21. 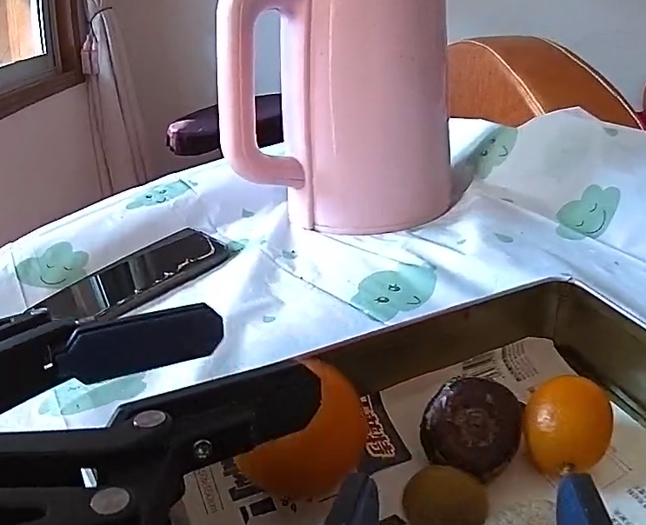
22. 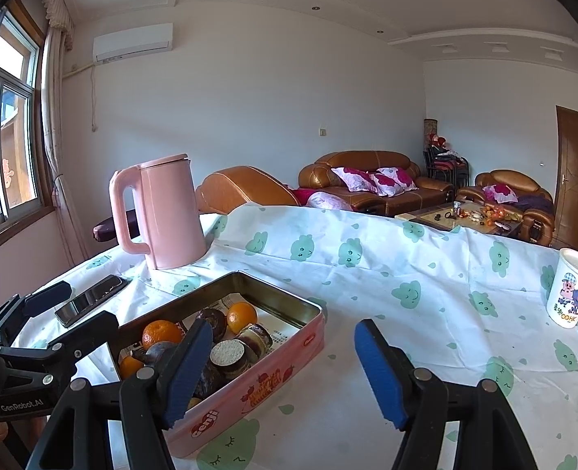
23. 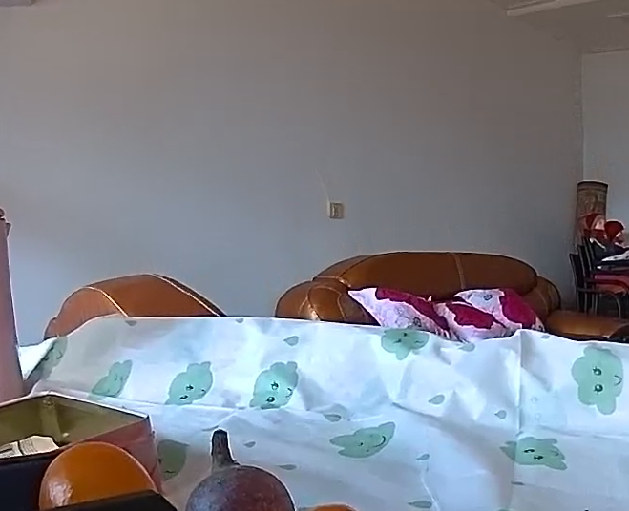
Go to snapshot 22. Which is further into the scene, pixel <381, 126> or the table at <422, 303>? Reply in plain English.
Of the two, pixel <381, 126> and the table at <422, 303>, the farther is pixel <381, 126>.
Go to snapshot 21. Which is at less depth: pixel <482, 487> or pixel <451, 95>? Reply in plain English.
Pixel <482, 487> and pixel <451, 95> differ in depth, and the closer of them is pixel <482, 487>.
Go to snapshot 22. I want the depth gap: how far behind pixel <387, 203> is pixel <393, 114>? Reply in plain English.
Compared with pixel <387, 203>, pixel <393, 114> is farther from the lens by 1.012 meters.
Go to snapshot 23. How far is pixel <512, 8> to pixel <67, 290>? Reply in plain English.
The straight-line distance between pixel <512, 8> and pixel <67, 290> is 3.635 meters.
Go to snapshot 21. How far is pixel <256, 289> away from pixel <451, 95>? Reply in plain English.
The distance separating pixel <256, 289> and pixel <451, 95> is roughly 1.374 meters.
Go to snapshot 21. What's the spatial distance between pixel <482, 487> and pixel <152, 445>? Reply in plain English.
Between pixel <482, 487> and pixel <152, 445>, the distance is 0.120 meters.
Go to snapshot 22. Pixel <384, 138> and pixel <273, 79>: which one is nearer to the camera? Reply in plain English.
Measured from the camera, the closer of pixel <384, 138> and pixel <273, 79> is pixel <273, 79>.
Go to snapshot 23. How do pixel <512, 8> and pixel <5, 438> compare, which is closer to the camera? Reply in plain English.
From the camera's viewpoint, the closer of pixel <512, 8> and pixel <5, 438> is pixel <5, 438>.
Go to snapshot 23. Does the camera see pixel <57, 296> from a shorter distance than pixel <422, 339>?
No
